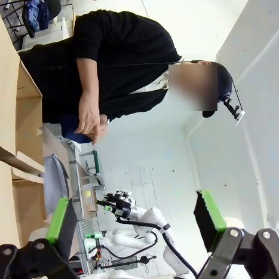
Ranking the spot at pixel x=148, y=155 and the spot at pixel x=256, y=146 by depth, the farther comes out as the spot at pixel x=148, y=155.
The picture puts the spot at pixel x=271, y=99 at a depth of 7.0 feet.
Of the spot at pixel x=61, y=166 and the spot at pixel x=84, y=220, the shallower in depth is the spot at pixel x=61, y=166.
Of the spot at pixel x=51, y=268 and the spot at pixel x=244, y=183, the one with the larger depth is the spot at pixel x=244, y=183.
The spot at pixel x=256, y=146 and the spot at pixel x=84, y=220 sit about 7.2 feet from each other.
